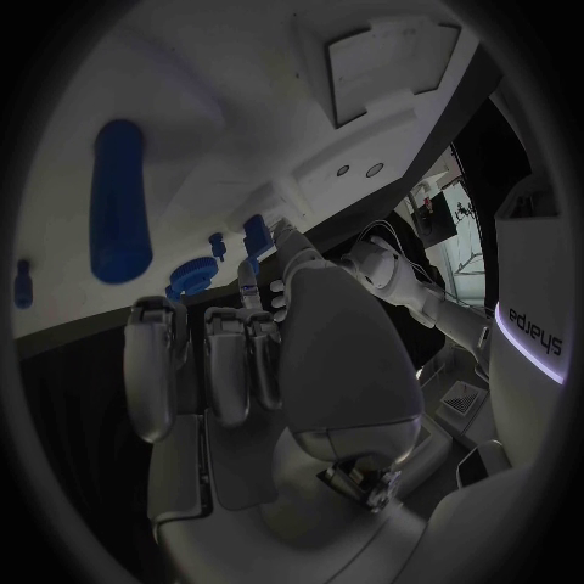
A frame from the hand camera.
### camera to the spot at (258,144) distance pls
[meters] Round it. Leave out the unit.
0.08

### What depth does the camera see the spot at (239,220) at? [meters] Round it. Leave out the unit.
0.13

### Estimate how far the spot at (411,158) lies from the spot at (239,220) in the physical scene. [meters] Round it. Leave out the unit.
0.23

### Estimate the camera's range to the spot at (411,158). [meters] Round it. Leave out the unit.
0.15

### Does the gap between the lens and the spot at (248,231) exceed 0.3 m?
no

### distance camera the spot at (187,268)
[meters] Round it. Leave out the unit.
0.16

